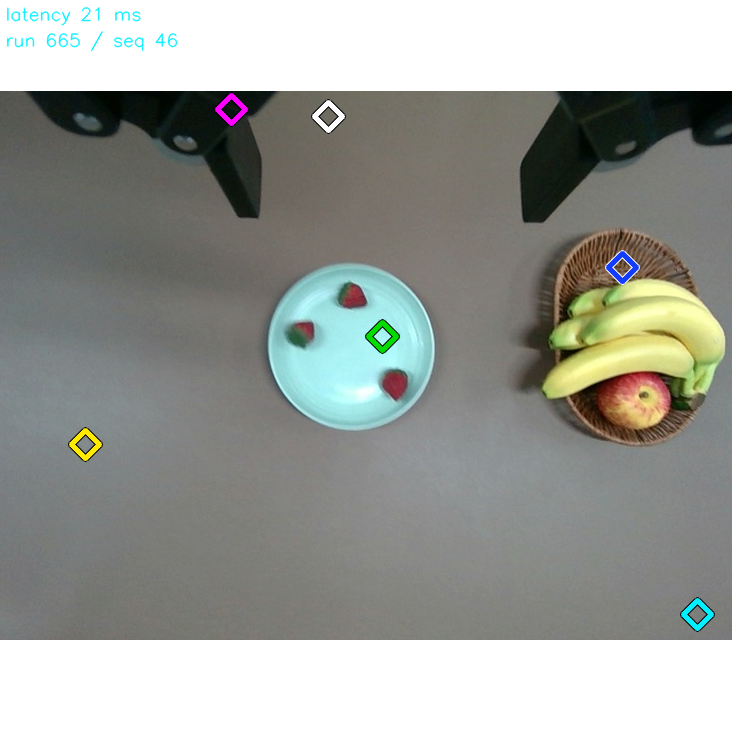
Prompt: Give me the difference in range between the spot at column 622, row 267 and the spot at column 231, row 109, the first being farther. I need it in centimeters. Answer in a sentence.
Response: How much farther the spot at column 622, row 267 is than the spot at column 231, row 109 from the camera: 51.0 cm.

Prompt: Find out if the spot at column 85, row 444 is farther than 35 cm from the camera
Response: Yes.

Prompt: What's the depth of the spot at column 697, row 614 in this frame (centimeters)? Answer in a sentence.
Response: The distance from the camera to the spot at column 697, row 614 comes out to 56.0 cm.

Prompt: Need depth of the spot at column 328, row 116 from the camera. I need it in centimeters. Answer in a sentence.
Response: The camera is separated from the spot at column 328, row 116 by 58.3 cm.

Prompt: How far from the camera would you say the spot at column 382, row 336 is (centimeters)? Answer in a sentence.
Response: The estimated depth of the spot at column 382, row 336 from the camera is 55.2 cm.

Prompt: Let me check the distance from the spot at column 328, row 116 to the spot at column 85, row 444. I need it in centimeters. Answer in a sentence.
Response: The direct distance between the spot at column 328, row 116 and the spot at column 85, row 444 works out to 50.8 cm.

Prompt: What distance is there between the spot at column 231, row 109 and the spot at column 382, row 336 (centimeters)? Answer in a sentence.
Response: The straight-line distance between the spot at column 231, row 109 and the spot at column 382, row 336 is 46.8 cm.

